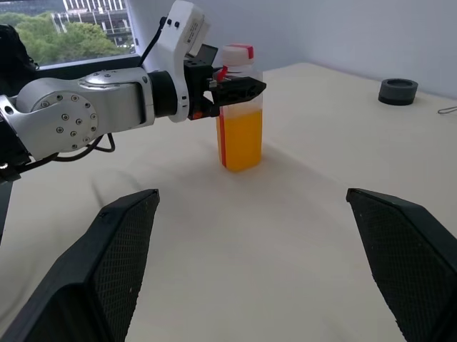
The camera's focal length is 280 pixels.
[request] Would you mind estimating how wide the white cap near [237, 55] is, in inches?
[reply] 1.5 inches
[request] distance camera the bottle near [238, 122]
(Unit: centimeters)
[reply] 36.4 centimeters
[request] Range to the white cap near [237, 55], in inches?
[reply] 12.7 inches
